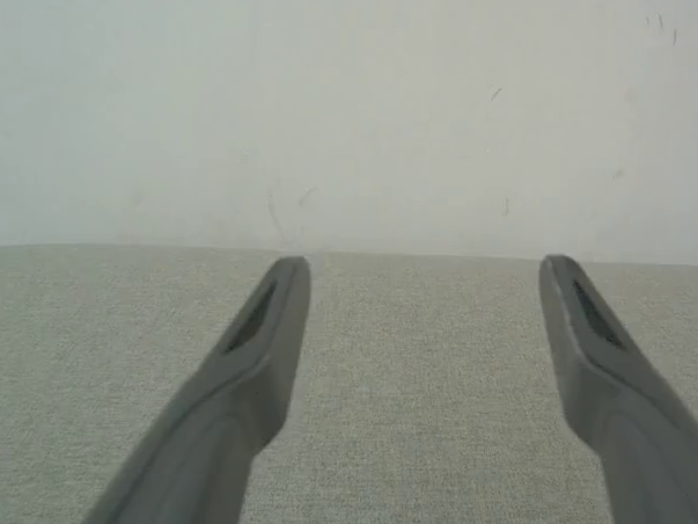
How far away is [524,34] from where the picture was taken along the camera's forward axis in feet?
1.80

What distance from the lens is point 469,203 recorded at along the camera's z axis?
64.8cm

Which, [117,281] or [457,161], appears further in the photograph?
[457,161]

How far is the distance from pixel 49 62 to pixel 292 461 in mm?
532

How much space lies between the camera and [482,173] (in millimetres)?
628

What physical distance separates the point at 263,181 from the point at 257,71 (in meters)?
0.12

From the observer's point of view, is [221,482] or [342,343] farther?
[342,343]

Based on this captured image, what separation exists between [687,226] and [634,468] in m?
0.68

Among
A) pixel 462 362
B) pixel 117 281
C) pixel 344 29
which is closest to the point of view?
pixel 462 362

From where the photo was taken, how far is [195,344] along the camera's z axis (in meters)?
0.38

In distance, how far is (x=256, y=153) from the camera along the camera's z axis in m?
0.65

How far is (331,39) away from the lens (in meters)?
0.58

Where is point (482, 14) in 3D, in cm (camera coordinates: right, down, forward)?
(13.3, -25.0, 54.6)

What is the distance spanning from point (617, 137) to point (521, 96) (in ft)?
0.40

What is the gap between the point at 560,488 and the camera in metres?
0.26

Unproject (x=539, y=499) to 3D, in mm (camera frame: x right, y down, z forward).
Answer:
(90, 113, 261)

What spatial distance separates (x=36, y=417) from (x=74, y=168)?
0.42m

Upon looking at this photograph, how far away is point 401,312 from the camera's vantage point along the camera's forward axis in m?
0.41

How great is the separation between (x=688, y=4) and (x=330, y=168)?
41.9 cm

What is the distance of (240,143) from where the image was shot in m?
0.64

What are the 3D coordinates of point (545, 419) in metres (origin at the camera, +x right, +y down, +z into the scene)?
(0.108, 0.087, 0.303)

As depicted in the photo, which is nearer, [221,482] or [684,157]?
[221,482]

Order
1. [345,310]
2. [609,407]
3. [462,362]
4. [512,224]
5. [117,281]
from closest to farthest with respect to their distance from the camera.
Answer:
[609,407]
[462,362]
[345,310]
[117,281]
[512,224]
